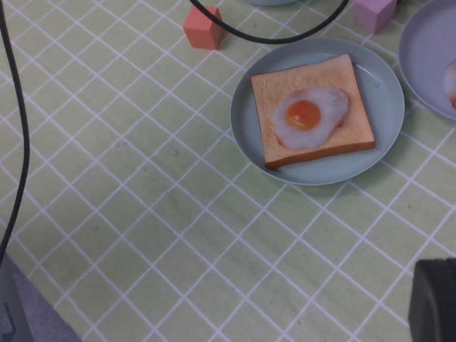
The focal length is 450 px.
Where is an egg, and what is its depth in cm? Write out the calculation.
Position in the image: (309, 112)
Edge pixels: (273, 122), (345, 114)
Size in the image = √((345 - 273)² + (122 - 114)²) = 72 px
True size ≈ 7.7 cm
Depth = focal length · true size / size in the image = 450 · 7.7 / 72 = 48.1 cm
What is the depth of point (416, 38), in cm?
52.2
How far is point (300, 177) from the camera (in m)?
0.47
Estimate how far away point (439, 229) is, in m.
0.43
